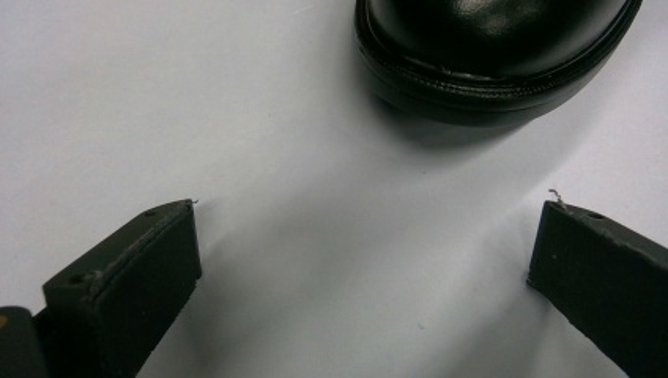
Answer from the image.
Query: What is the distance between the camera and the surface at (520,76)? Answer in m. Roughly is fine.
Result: 0.09
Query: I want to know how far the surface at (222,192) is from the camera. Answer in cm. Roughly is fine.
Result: 11
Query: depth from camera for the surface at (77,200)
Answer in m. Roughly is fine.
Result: 0.11
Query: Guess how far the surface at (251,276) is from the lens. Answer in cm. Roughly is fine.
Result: 10
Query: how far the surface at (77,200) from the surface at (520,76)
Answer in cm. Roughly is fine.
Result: 14
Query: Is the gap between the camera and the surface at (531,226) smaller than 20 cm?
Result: yes
